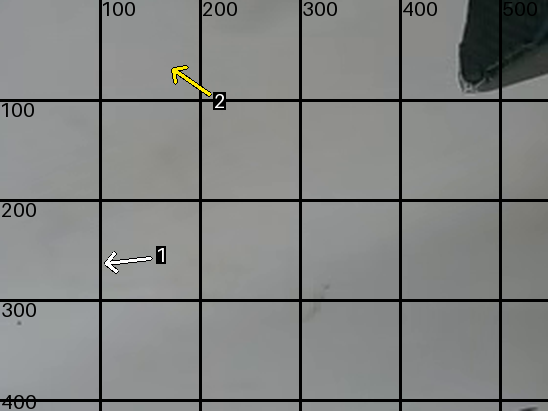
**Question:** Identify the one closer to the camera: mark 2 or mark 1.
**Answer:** Mark 2

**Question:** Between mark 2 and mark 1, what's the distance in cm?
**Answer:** Approximately 7.0 centimetres

